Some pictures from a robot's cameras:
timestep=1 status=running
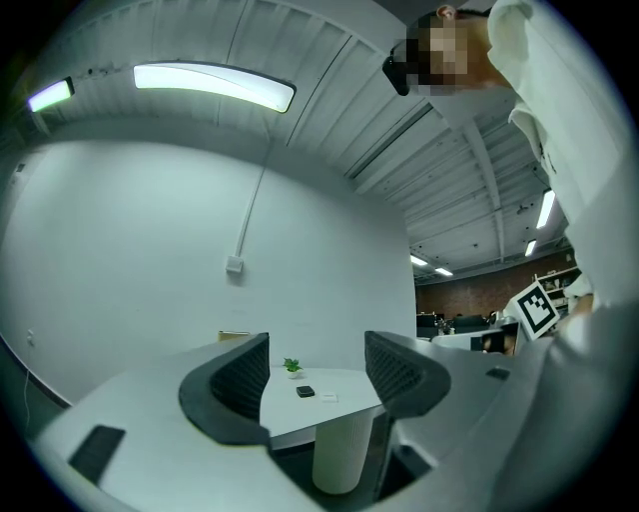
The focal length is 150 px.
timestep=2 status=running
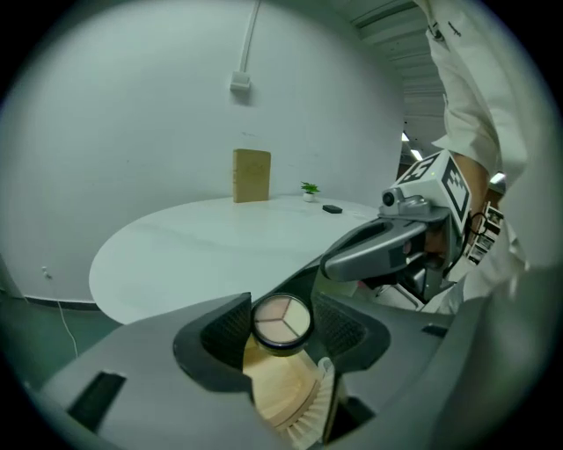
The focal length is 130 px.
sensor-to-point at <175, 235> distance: 0.28 metres
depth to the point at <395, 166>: 1.30 metres
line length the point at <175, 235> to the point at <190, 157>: 0.44 metres
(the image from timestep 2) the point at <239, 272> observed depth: 0.20 metres
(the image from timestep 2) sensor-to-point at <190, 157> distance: 0.51 metres
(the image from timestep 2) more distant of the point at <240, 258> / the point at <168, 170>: the point at <168, 170>
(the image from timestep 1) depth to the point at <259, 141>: 1.18 metres
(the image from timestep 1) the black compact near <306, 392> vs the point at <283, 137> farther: the point at <283, 137>
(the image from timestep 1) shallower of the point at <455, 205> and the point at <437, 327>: the point at <455, 205>
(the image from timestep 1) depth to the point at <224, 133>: 1.02 metres
